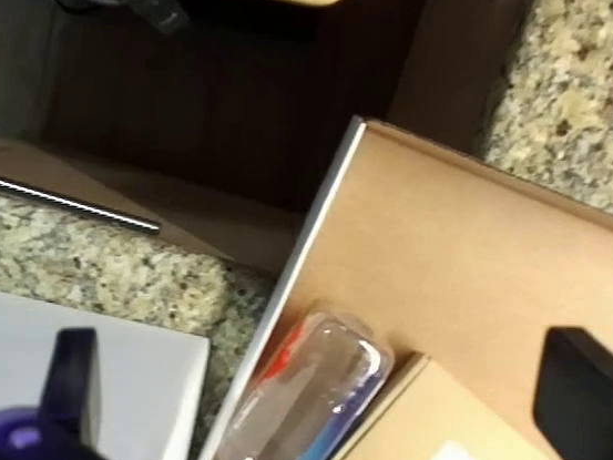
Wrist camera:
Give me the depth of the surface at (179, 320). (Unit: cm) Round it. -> 59 cm
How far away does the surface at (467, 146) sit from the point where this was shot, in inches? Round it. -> 24 in
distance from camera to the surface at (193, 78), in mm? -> 1367 mm
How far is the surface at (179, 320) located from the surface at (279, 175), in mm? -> 803 mm
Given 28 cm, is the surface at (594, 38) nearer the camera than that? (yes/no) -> no
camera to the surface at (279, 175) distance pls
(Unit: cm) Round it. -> 137 cm
